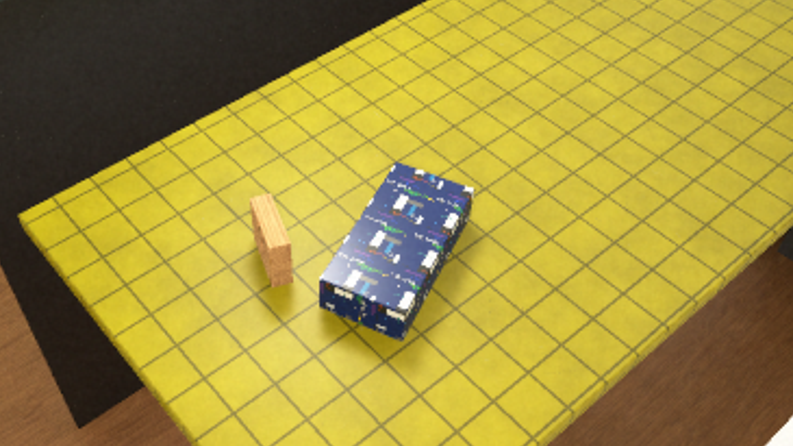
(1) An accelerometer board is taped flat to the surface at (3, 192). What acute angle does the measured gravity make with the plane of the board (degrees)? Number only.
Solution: 0
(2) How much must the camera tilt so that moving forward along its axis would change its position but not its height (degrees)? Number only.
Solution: 49
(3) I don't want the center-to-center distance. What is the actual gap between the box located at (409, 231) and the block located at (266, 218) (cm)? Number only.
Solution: 4.4
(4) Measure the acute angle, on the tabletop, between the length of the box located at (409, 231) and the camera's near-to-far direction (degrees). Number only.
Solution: 21
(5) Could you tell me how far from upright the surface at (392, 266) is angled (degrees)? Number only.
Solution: 90
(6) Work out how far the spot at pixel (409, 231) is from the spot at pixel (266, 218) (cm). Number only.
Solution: 16.3
